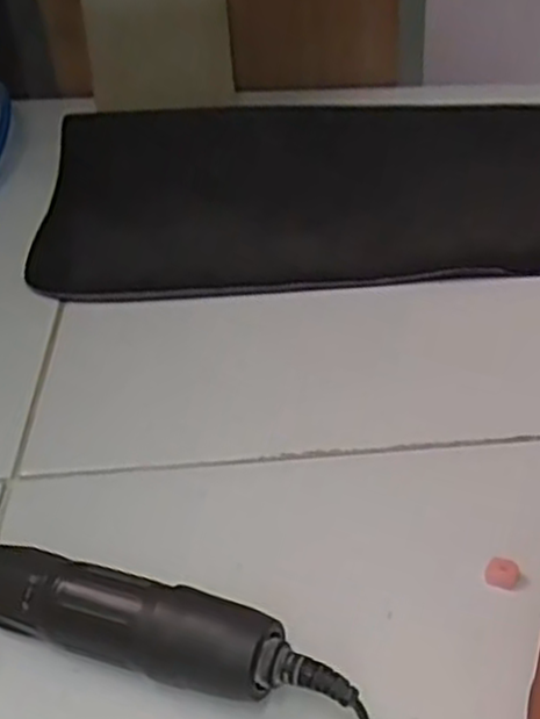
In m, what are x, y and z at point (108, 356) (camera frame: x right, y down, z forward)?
(-0.085, -0.001, 0.477)

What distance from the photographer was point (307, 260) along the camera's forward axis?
0.498m

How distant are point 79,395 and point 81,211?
119 millimetres

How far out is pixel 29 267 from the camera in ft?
1.606

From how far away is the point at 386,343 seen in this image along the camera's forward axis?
0.495 m

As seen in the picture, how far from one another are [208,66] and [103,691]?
0.482 metres

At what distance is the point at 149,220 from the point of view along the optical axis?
0.545 m

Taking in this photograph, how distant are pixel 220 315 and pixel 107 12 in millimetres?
264

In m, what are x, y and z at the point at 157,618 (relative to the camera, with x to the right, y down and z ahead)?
(-0.034, 0.079, 0.262)

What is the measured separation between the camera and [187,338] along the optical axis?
0.482 m

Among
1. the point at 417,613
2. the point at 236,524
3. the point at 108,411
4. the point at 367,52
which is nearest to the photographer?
the point at 417,613

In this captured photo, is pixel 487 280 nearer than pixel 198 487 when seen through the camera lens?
No

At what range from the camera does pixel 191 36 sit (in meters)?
0.628

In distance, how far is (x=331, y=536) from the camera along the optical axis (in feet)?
1.057

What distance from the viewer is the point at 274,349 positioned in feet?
1.607

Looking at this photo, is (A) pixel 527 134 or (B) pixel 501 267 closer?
(B) pixel 501 267

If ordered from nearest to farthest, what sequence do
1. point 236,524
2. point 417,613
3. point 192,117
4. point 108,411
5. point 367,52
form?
point 417,613
point 236,524
point 108,411
point 192,117
point 367,52

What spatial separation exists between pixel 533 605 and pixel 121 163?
405 mm

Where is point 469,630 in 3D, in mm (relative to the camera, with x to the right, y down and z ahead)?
(66, 89, 278)

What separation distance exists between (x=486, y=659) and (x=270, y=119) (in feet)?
1.544

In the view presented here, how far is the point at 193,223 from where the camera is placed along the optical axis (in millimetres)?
544

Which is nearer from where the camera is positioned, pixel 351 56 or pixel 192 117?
pixel 192 117

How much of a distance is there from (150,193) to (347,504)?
0.963 ft
